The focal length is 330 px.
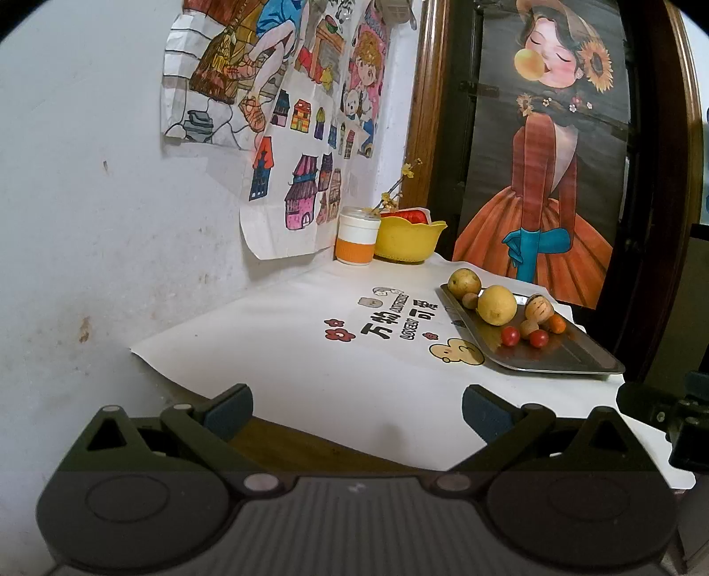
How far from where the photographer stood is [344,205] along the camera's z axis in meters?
0.661

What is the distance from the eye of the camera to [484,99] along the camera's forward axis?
0.880 metres

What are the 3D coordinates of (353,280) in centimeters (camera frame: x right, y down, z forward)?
(-0.5, -4.5, 54.2)

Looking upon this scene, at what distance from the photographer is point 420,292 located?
53.3 cm

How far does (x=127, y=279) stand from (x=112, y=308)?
0.089 ft

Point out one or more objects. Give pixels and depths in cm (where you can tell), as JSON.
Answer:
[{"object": "dark metal tray", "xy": [576, 359]}, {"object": "large yellow fruit", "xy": [496, 305], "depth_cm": 41.2}]

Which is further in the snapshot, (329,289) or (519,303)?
(519,303)

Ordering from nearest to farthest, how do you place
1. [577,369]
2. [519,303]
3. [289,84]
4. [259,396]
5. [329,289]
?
[259,396] < [577,369] < [289,84] < [329,289] < [519,303]

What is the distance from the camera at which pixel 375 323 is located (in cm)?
38.2

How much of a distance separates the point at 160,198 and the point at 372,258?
0.547 m

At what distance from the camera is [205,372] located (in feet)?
0.746

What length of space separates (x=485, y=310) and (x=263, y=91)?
0.394m

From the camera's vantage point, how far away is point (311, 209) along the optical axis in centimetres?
49.1

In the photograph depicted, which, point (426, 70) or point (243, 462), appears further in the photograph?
point (426, 70)

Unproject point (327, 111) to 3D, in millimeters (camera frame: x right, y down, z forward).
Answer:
(-47, -306, 448)

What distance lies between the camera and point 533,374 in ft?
0.997

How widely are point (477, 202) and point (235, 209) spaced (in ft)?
2.900

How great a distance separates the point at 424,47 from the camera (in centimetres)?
69.6
